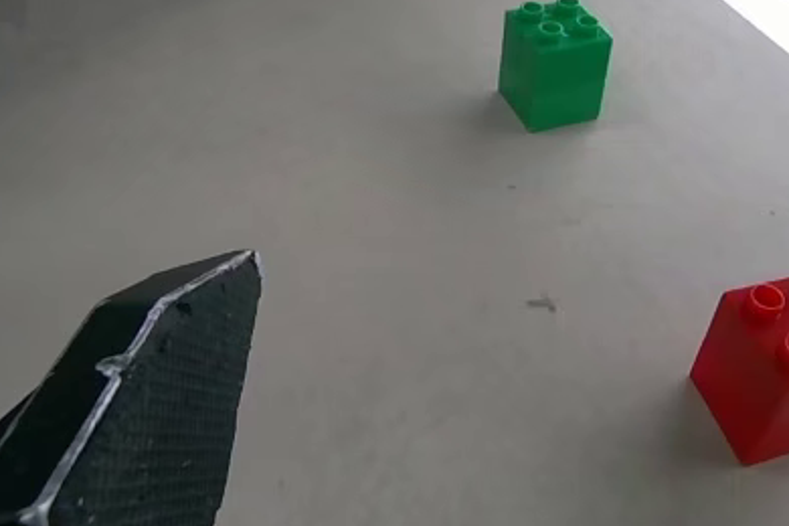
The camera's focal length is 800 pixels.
* **the red cube located at column 759, row 371 or the green cube located at column 557, row 47 in front:** The red cube
* **the green cube located at column 557, row 47 breadth:** 4.0 cm
* **point-to-point distance the green cube located at column 557, row 47–the red cube located at column 759, row 371:** 13.6 cm
